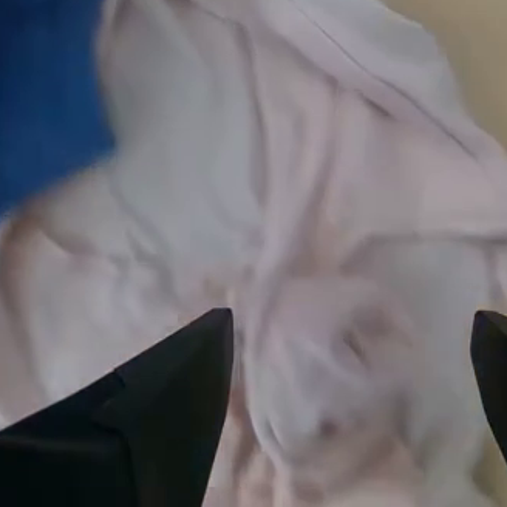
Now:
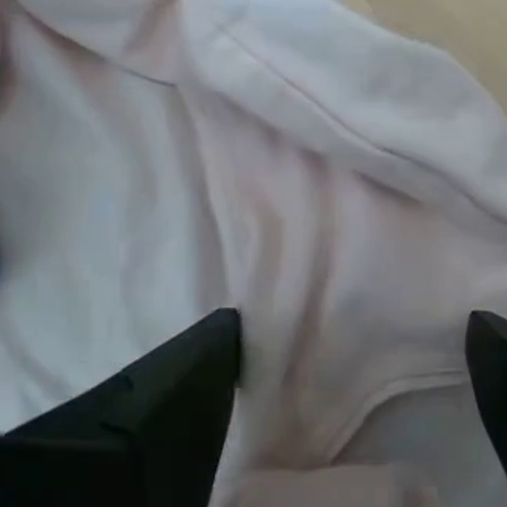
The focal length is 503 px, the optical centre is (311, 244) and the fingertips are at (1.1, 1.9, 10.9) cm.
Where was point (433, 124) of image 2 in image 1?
[409, 67]
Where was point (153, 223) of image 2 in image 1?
[221, 118]
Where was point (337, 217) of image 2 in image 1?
[343, 120]
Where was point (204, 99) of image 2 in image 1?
[263, 36]
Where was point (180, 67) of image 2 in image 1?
[249, 14]
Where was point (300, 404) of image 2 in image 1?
[316, 240]
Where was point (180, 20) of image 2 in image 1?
out of view
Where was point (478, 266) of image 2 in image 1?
[428, 161]
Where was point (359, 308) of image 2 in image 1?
[360, 179]
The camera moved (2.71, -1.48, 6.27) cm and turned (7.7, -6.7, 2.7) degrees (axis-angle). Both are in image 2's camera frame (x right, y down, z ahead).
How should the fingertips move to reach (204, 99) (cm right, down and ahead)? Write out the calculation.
Match in image 1: (263, 36)
Lens distortion: small
With the camera's turn undone = (263, 36) rotated by (-7.7, 6.7, -2.7) degrees = (315, 113)
Shift in x = 315 − 204 = 111 px
Pixels from centre = 315 − 311 = 4 px
Depth = (focal length × move right − pixels from centre × move ahead) / shift = (503 × 2.71 − 4 × 6.27) / 111 = (1363.13 − 25.08) / 111 = 1338.05 / 111 = 12.1 cm
Right of the camera = (x − centre x) × depth / focal length = (204 − 311) × 12.1 / 503 = -2.6 cm
Down from the camera = (y − centre y) × depth / focal length = (99 − 244) × 12.1 / 503 = -3.5 cm
From the fingertips = (right, down, depth) − fingertips = (-2.6, -3.5, 12.1) − (1.1, 1.9, 10.9) = (-3.7, -5.4, 1.2) cm
Between the fingers? no
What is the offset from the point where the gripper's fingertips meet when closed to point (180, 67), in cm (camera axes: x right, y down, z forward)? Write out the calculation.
Match in image 1: (249, 14)
Lens distortion: small
With the camera's turn undone = (249, 14) rotated by (-7.7, 6.7, -2.7) degrees = (301, 95)
Shift in x = 301 − 180 = 121 px
Pixels from centre = 301 − 311 = -10 px
Depth = (focal length × move right − pixels from centre × move ahead) / shift = (503 × 2.71 − (-10) × 6.27) / 121 = (1363.13 − (-62.7)) / 121 = 1425.83 / 121 = 11.8 cm
Right of the camera = (x − centre x) × depth / focal length = (180 − 311) × 11.8 / 503 = -3.1 cm
Down from the camera = (y − centre y) × depth / focal length = (67 − 244) × 11.8 / 503 = -4.2 cm
From the fingertips = (right, down, depth) − fingertips = (-3.1, -4.2, 11.8) − (1.1, 1.9, 10.9) = (-4.2, -6.1, 0.9) cm
Between the fingers? no
